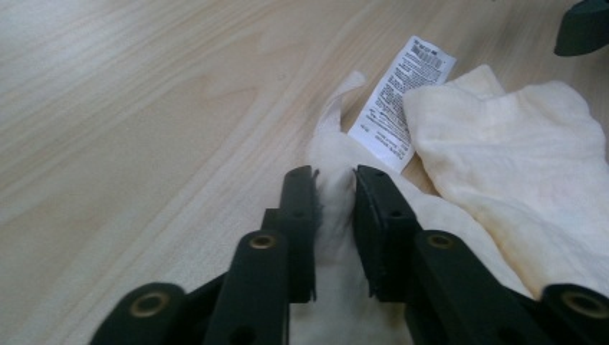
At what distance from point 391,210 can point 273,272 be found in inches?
1.31

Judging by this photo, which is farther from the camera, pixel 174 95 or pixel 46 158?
pixel 174 95

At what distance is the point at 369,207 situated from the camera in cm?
8.3

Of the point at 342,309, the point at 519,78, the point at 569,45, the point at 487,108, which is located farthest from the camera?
the point at 519,78

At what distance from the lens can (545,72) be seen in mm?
184

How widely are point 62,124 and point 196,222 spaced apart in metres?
0.067

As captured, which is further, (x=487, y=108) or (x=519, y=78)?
(x=519, y=78)

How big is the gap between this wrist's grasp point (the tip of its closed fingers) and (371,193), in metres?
0.029

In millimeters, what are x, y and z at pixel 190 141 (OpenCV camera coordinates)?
(-46, -13, 126)

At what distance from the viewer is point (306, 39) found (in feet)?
0.538

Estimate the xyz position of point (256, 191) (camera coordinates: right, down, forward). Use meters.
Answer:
(-0.019, 0.007, 0.121)

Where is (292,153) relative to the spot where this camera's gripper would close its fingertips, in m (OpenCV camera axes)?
(-0.015, -0.016, 0.018)

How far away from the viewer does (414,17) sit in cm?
18.8

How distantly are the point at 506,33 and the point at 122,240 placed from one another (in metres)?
0.239

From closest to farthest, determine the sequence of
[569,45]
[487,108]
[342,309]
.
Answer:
[342,309] < [569,45] < [487,108]

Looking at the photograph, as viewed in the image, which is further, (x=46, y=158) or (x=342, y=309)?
(x=46, y=158)

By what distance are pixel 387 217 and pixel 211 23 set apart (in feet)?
0.453

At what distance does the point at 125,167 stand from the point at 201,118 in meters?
0.035

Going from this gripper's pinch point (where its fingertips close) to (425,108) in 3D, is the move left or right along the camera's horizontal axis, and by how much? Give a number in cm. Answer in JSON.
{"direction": "right", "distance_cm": 4.2}

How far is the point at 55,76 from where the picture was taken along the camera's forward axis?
0.424 ft

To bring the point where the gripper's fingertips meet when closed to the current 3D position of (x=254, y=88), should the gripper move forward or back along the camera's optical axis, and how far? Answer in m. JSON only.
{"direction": "forward", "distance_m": 0.030}

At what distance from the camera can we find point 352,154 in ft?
0.373

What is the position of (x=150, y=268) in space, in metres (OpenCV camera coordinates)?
(-0.051, 0.032, 0.103)

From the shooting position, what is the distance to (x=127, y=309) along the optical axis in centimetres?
5.5

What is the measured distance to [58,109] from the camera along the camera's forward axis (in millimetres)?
123

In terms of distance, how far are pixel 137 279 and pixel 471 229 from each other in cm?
11.0

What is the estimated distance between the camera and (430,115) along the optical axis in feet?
0.431
